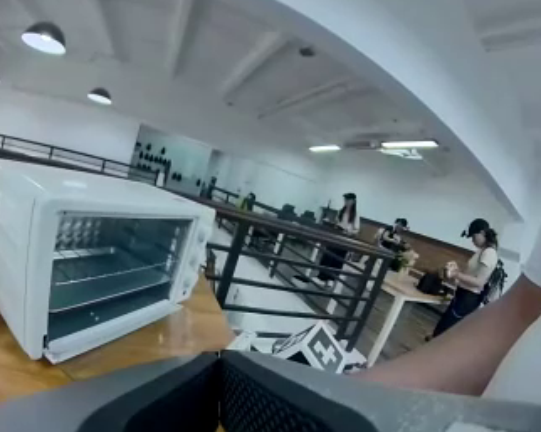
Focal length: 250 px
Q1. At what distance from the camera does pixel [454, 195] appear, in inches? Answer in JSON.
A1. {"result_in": 185.3}

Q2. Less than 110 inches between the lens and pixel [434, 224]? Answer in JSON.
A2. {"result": false}

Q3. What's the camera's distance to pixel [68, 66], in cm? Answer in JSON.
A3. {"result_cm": 387.1}

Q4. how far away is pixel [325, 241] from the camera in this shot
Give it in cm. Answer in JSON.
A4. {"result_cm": 160.3}

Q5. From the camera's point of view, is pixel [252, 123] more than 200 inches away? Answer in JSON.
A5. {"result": true}

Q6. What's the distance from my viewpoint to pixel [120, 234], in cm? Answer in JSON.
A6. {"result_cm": 61.1}

